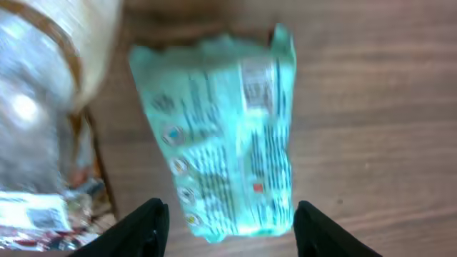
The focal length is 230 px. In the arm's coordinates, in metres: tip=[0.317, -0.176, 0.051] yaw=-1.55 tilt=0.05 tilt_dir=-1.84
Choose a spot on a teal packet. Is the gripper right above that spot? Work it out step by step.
Teal packet: at (221, 138)
Where the gripper would land: (225, 168)
Gap right in the picture ≈ -0.002 m
Gap up in the picture ≈ 0.017 m
Picture right, in the arm's axes = (cos(yaw), sin(yaw)) = (cos(-1.55), sin(-1.55)) = (0.021, -1.000)
Picture up, in the arm's axes = (-sin(yaw), cos(yaw)) = (1.000, 0.021)
Move = gap right * picture right + gap up * picture up = -0.002 * (0.021, -1.000) + 0.017 * (1.000, 0.021) = (0.017, 0.002) m
Target = tip + move = (0.317, -0.176) + (0.017, 0.002) = (0.334, -0.174) m
Length of the move = sqrt(0.017^2 + 0.002^2) = 0.017 m
Lined up (within 0.02 m)? 0.017 < 0.02, so yes
